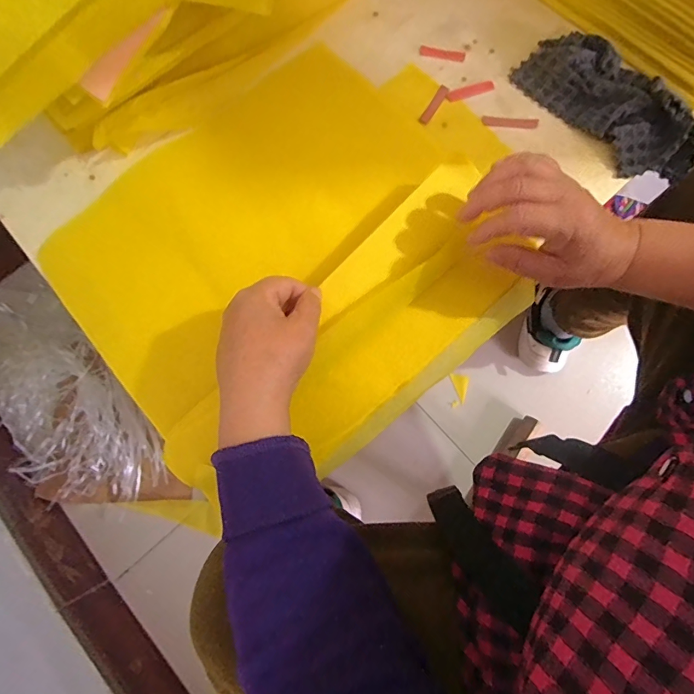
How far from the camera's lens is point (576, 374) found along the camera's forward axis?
2.553 feet

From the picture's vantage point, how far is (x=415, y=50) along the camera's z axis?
442 millimetres

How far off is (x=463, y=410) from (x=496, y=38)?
0.557 meters

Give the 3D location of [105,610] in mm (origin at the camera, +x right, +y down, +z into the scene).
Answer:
(-389, 425, 670)

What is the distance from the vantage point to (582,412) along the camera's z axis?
76.0cm

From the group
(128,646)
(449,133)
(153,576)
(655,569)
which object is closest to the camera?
(655,569)

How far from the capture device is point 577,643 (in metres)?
0.189

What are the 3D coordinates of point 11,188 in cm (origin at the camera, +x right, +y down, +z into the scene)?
(-33.5, -15.8, 41.5)

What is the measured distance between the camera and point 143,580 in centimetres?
72.6

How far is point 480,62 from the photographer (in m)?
0.433

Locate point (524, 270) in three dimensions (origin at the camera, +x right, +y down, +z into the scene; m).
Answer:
(0.134, -0.058, 0.315)

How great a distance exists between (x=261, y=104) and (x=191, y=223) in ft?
0.487

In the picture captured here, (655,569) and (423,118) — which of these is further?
(423,118)

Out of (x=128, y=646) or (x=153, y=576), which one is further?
(x=153, y=576)

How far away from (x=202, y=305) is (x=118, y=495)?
545 mm

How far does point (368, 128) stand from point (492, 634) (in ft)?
1.435

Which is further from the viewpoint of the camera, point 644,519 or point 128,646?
point 128,646

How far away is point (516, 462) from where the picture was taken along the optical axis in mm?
320

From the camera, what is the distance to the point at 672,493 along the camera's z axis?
0.196 meters

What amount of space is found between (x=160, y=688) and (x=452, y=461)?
58.8 cm

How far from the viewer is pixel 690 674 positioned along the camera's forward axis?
155 millimetres

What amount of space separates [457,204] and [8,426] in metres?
0.868

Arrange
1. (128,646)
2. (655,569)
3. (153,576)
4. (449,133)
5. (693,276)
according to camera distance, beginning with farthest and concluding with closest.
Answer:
(153,576)
(128,646)
(449,133)
(693,276)
(655,569)
